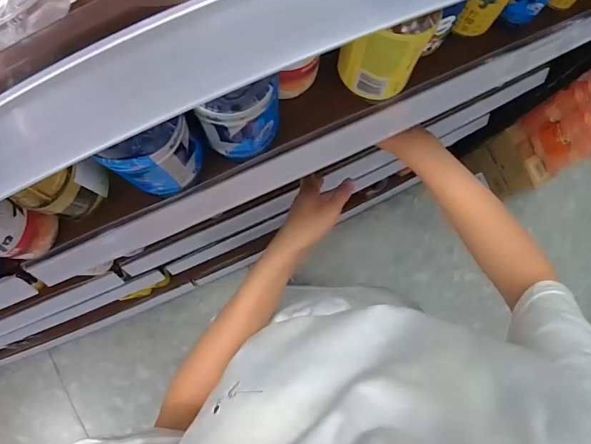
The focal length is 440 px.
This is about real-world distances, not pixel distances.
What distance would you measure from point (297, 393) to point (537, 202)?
145.8 centimetres

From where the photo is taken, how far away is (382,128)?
42.9cm

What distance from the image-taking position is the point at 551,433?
210mm

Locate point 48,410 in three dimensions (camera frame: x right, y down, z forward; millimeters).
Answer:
(-864, 716, 1320)

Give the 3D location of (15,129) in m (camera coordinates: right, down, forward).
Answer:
(-0.098, -0.031, 0.130)

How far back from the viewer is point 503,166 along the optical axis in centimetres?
113.6

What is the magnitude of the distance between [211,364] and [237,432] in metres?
0.163

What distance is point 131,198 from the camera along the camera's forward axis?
38.8 centimetres

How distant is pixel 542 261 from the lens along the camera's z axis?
41.1cm

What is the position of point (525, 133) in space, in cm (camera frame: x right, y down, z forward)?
(60.1, -21.0, 101.8)

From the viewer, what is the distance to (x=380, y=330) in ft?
1.205

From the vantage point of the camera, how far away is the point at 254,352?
36.5 centimetres

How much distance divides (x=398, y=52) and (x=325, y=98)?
10.10 inches

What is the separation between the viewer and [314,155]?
41.6cm

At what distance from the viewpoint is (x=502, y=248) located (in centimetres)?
41.6
